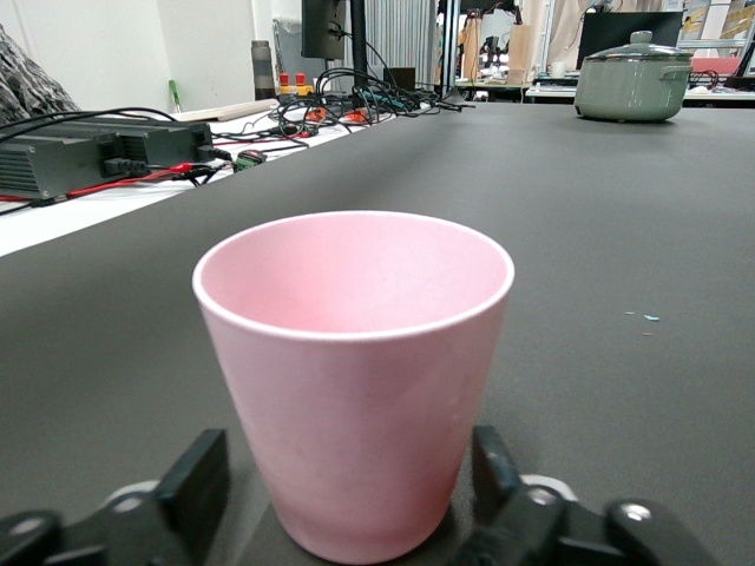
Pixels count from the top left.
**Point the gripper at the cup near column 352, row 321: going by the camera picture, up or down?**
up

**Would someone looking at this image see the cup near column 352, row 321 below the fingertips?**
no

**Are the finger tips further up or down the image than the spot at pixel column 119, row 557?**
up

